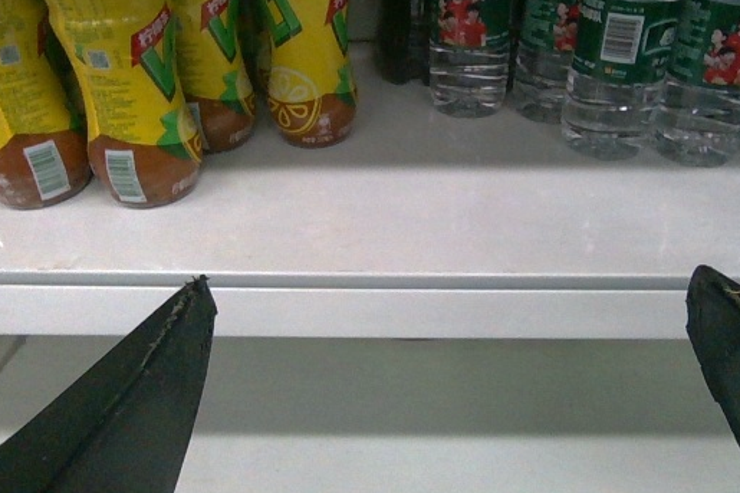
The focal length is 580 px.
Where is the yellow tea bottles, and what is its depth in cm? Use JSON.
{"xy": [124, 32], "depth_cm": 30.3}
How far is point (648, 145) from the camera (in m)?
0.430
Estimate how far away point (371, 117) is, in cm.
48.1
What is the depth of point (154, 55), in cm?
32.0
